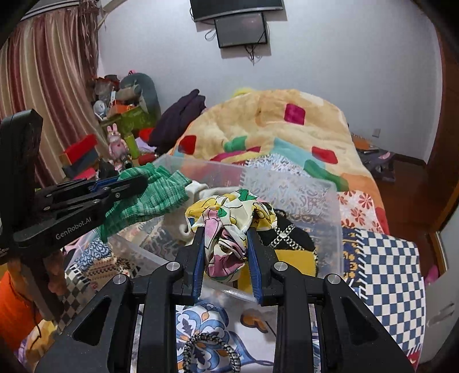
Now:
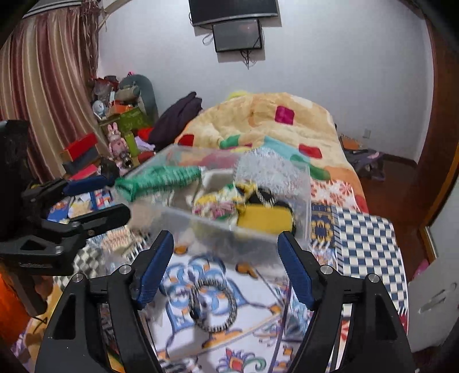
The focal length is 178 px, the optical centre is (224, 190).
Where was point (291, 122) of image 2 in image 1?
[302, 122]
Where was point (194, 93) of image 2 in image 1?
[196, 91]
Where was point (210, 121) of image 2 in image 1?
[214, 120]
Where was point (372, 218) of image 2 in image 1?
[398, 242]
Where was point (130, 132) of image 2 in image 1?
[130, 133]
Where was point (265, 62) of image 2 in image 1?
[271, 58]
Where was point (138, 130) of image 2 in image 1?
[139, 131]
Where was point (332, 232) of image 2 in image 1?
[356, 264]
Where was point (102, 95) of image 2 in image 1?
[103, 94]
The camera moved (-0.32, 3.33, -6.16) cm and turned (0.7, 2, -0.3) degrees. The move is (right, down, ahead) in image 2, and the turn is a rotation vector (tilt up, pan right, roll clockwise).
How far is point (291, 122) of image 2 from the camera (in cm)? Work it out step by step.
In image 1: (302, 122)
Lens distortion: too large to triangulate
Depth ≈ 68.5 cm
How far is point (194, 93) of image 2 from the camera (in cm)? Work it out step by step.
In image 1: (196, 91)
Lens distortion: too large to triangulate
Depth ≈ 103.4 cm
